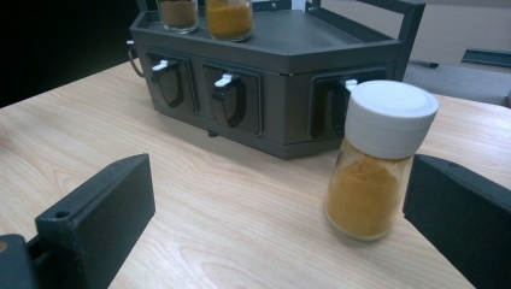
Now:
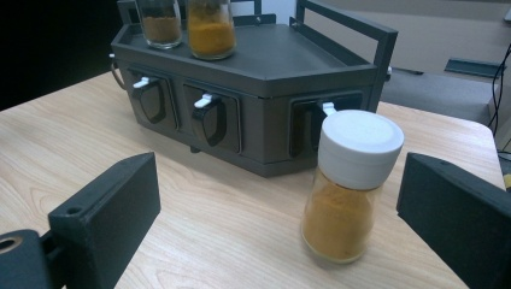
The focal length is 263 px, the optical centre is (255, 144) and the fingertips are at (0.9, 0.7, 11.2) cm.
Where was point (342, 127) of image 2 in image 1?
[372, 95]
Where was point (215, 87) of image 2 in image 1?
[235, 66]
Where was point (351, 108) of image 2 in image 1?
[379, 79]
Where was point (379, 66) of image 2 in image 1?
[404, 41]
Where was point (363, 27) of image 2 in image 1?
[386, 2]
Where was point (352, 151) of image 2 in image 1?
[384, 116]
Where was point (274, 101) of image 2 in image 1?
[296, 78]
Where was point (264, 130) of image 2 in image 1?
[285, 109]
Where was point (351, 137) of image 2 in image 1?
[382, 104]
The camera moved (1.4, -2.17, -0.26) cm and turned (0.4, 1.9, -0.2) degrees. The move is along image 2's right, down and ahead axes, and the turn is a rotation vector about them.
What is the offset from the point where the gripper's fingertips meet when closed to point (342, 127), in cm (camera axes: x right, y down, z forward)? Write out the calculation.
Match in image 1: (372, 95)
Lens distortion: small
Without the rotation = (372, 95) rotated by (-0.4, -1.9, 0.2) degrees = (362, 98)
Parallax in y = 98 - 127 = -29 px
Pixels from centre = 98 - 144 = -46 px
Depth = (focal length · move down - pixels from centre · move ahead) / parallax = (263 · (-2.17) - (-46) · (-0.26)) / (-29) = (-570.71 - 11.96) / (-29) = -582.67 / (-29) = 20.1 cm
Right of the camera = (x - centre x) · depth / focal length = (342 - 255) · 20.1 / 263 = 6.6 cm
Down from the camera = (y - centre y) · depth / focal length = (127 - 144) · 20.1 / 263 = -1.3 cm
From the fingertips = (right, down, depth) - fingertips = (6.6, -1.3, 20.1) - (0.9, 0.7, 11.2) = (5.7, -2.0, 8.9) cm
If I closed now, would that point be between the fingertips? no
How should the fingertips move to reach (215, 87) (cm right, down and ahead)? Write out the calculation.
Match in image 1: (235, 66)
Lens distortion: small
Without the rotation = (235, 66) rotated by (-0.4, -1.9, 0.2) degrees = (227, 68)
Parallax in y = 68 - 87 = -19 px
Pixels from centre = 68 - 144 = -76 px
Depth = (focal length · move down - pixels from centre · move ahead) / parallax = (263 · (-2.17) - (-76) · (-0.26)) / (-19) = (-570.71 - 19.76) / (-19) = -590.47 / (-19) = 31.1 cm
Right of the camera = (x - centre x) · depth / focal length = (215 - 255) · 31.1 / 263 = -4.7 cm
Down from the camera = (y - centre y) · depth / focal length = (87 - 144) · 31.1 / 263 = -6.7 cm
From the fingertips = (right, down, depth) - fingertips = (-4.7, -6.7, 31.1) - (0.9, 0.7, 11.2) = (-5.6, -7.4, 19.9) cm
If I closed now, would that point be between the fingertips? no
